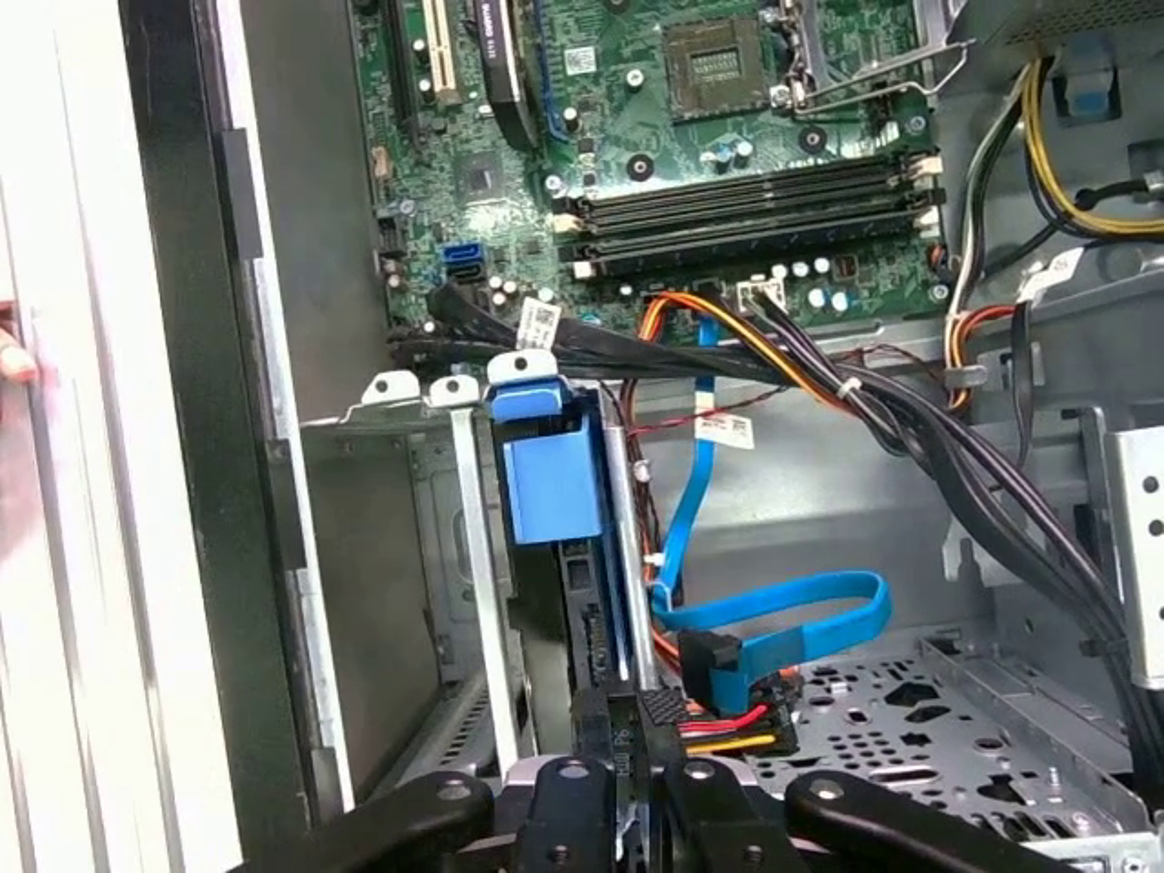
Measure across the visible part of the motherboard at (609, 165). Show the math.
True size: about 24.4 cm
Edges: (370, 165), (939, 165)
Apparent size = 939 - 370 = 569 px
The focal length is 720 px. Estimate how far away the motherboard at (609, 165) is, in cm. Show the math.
Depth = focal length * true size / apparent size = 720 * 24.4 / 569 = 30.9 cm
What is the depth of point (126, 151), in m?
0.361
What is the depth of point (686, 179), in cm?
31.7
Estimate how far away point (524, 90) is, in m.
0.270
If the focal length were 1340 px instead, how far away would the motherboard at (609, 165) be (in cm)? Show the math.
Depth = focal length * true size / apparent size = 1340 * 24.4 / 569 = 57.5 cm
